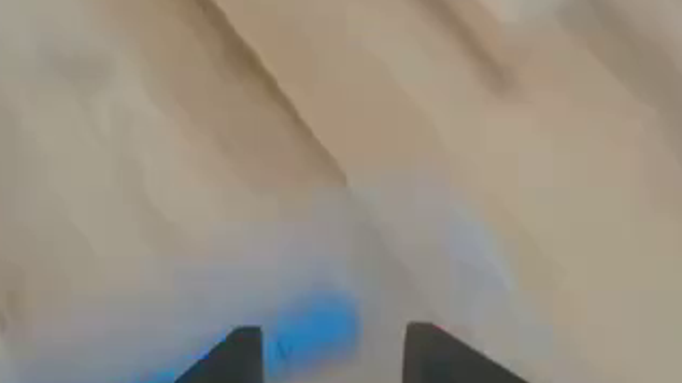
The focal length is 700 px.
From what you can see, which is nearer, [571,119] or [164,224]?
[164,224]

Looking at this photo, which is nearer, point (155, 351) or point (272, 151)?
point (155, 351)

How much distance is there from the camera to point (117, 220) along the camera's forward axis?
0.254 m

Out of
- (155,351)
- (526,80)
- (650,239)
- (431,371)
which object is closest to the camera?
(431,371)

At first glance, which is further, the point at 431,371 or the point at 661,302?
the point at 661,302

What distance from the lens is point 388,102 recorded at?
0.916 feet

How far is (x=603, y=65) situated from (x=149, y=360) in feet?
0.684

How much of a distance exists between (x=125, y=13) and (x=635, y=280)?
225 mm

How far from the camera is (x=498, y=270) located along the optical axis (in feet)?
0.831

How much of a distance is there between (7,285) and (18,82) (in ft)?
0.285

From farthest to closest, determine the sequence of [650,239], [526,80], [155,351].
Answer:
[526,80]
[650,239]
[155,351]

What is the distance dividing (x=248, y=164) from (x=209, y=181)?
1.6cm

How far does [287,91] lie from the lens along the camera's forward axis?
27.9cm

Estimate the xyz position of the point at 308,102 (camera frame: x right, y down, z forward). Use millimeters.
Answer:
(-13, -35, 278)

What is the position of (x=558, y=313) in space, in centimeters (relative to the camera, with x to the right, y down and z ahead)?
(7.5, 4.3, 24.8)

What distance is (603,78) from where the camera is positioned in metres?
0.287

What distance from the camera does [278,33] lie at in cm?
29.0

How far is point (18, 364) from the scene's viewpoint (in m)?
0.231

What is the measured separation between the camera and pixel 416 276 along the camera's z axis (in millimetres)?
251

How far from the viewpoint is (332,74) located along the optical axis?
283mm

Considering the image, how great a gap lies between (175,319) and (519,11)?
0.186m

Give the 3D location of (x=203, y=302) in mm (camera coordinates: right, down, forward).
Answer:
(-49, 39, 243)

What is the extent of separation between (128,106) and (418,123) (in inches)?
4.52
